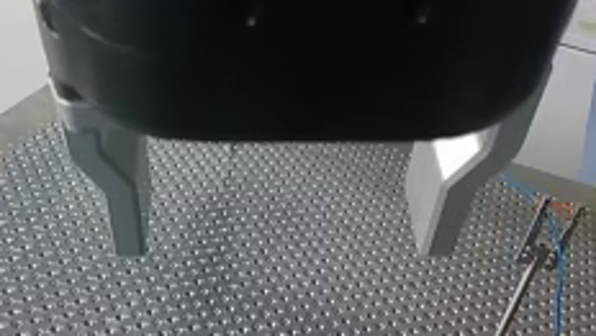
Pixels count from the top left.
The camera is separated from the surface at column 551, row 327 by 0.77 m.
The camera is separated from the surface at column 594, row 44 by 1.44 m.
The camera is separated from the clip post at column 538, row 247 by 0.67 m.
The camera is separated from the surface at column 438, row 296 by 0.78 m.
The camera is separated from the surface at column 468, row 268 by 0.83 m.
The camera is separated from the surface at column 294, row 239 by 0.81 m.
